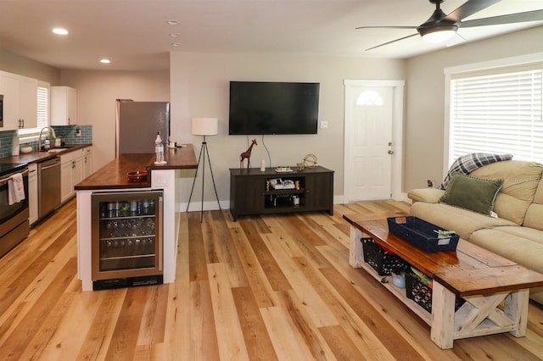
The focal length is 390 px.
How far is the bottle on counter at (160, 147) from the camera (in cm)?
341.4
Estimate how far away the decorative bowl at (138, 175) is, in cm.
334.6
